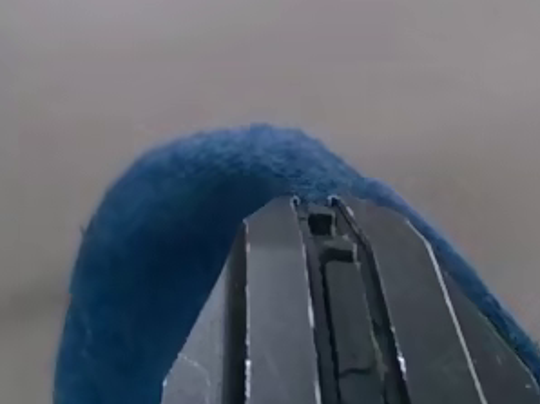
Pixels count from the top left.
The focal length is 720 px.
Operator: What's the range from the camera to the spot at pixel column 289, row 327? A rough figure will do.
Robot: 68 mm
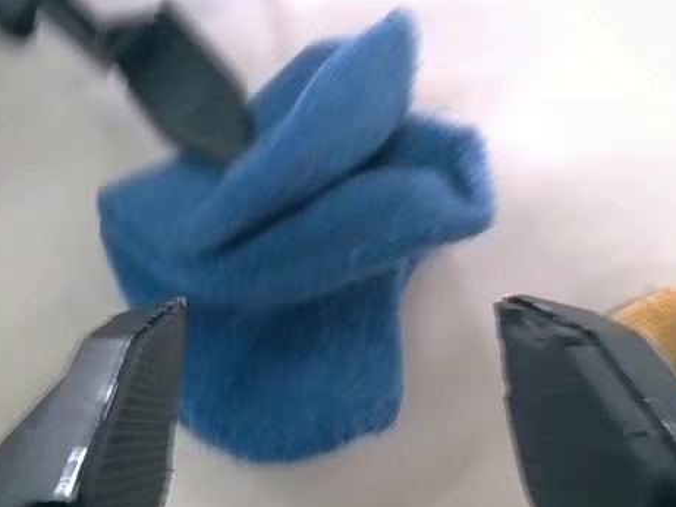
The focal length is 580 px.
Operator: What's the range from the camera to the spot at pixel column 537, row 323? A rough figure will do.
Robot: 91 mm
